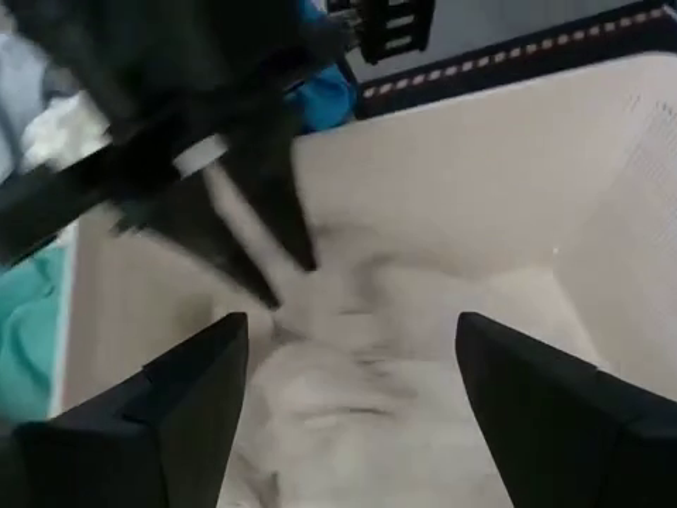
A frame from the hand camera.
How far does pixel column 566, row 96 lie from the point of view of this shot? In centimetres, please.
27.6 centimetres from the camera.

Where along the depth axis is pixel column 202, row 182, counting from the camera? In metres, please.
I'd estimate 0.174 metres.

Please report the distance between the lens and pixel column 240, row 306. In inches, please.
Pixel column 240, row 306 sits about 15.1 inches away.

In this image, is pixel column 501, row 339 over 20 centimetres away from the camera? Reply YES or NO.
NO.

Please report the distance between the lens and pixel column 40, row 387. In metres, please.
Around 0.299 metres.

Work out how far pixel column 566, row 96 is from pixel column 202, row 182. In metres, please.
Just about 0.222 metres.

